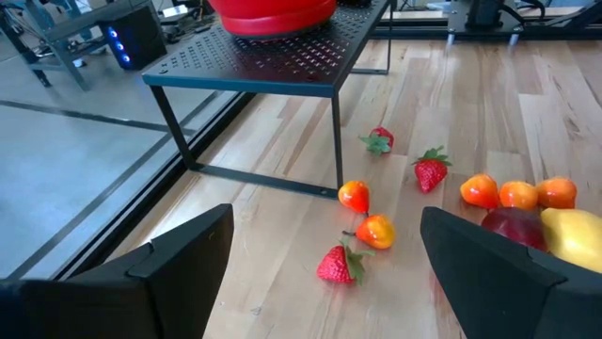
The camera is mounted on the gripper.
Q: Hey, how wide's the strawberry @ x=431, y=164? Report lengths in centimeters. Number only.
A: 4.1
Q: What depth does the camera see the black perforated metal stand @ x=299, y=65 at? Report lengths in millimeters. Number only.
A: 290
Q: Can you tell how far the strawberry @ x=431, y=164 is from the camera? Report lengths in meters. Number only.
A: 0.323
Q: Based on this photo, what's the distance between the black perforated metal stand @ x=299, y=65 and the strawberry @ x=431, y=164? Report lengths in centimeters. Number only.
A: 17.1
